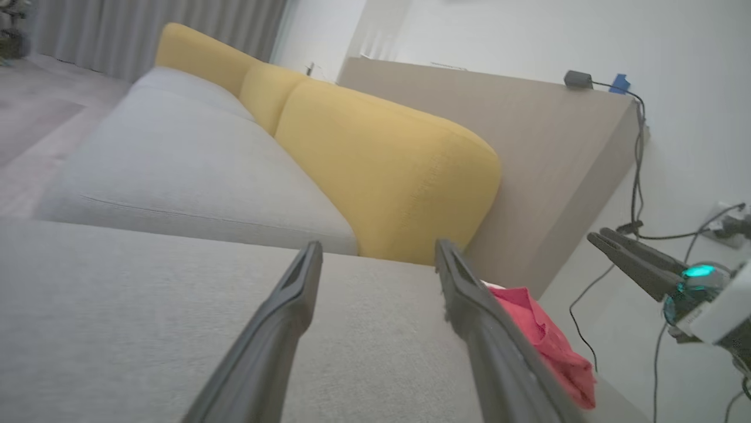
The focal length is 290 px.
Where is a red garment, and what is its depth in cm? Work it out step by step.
Location: (569, 366)
Edge pixels: (509, 289), (593, 397)
Size in pixels = √((593 - 509)² + (397 - 289)²) = 137 px
True size ≈ 15.9 cm
Distance = focal length · true size / size in pixels = 290 · 15.9 / 137 = 33.7 cm
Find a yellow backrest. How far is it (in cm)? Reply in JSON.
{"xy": [402, 168], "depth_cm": 69.3}
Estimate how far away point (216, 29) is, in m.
2.74
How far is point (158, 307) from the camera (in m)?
0.23
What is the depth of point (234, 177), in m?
0.60
